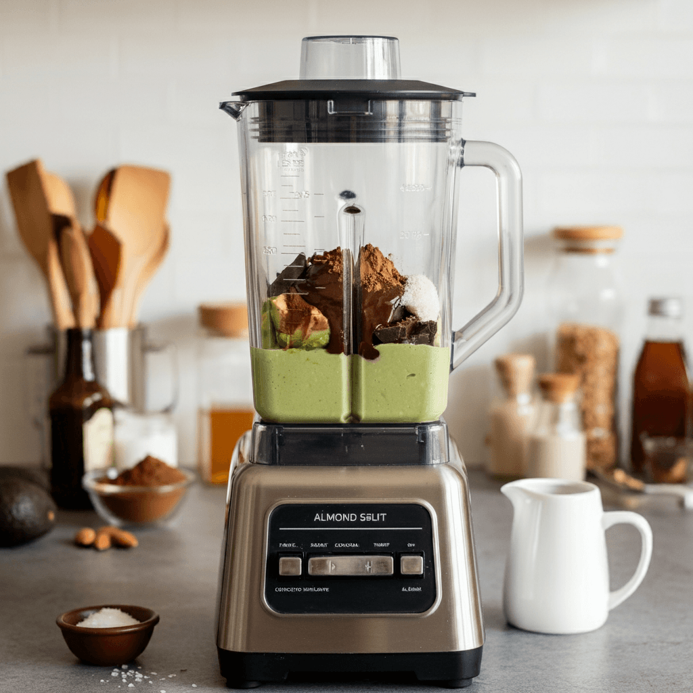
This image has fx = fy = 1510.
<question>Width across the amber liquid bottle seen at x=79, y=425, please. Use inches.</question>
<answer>2</answer>
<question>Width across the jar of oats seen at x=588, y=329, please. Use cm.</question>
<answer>7</answer>
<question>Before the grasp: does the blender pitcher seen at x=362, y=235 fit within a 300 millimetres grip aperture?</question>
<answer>yes</answer>
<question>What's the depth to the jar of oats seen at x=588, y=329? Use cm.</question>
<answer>147</answer>
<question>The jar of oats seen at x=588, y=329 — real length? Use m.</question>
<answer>0.24</answer>
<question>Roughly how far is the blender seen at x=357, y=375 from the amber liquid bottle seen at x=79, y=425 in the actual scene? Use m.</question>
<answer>0.45</answer>
